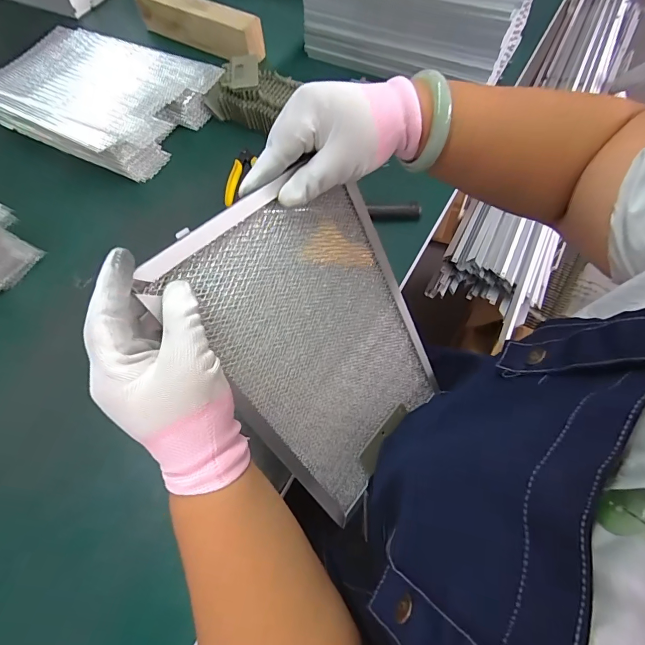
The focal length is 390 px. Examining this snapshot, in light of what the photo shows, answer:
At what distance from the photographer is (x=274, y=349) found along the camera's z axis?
1.072 ft

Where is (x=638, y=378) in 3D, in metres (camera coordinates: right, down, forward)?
(0.162, 0.029, 0.198)

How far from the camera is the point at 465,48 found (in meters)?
0.582

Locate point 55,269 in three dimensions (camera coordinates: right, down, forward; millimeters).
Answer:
(-361, -72, 523)

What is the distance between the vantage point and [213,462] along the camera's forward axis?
0.238 meters

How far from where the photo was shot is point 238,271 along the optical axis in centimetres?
29.0

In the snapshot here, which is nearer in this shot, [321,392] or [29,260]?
[321,392]

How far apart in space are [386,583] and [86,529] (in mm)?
339

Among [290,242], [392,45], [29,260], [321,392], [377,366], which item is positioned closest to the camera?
[290,242]

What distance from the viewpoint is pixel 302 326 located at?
13.47 inches

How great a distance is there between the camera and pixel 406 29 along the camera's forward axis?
23.77 inches

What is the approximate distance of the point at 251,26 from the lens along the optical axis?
65.8 centimetres

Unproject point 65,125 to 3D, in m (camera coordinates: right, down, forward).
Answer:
(-0.378, -0.289, 0.568)

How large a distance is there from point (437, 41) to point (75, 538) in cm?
80.4

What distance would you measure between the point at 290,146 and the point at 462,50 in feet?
1.580

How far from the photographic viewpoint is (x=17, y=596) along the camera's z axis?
0.368 m

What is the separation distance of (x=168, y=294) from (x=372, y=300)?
8.37 inches

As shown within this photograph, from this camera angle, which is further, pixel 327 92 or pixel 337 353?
pixel 337 353

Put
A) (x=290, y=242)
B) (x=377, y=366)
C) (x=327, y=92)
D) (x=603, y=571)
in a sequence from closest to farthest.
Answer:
(x=603, y=571) < (x=327, y=92) < (x=290, y=242) < (x=377, y=366)

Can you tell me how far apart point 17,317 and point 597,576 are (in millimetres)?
621

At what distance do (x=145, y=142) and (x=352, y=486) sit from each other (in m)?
0.555

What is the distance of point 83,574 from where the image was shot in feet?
1.250

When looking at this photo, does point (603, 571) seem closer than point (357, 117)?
Yes
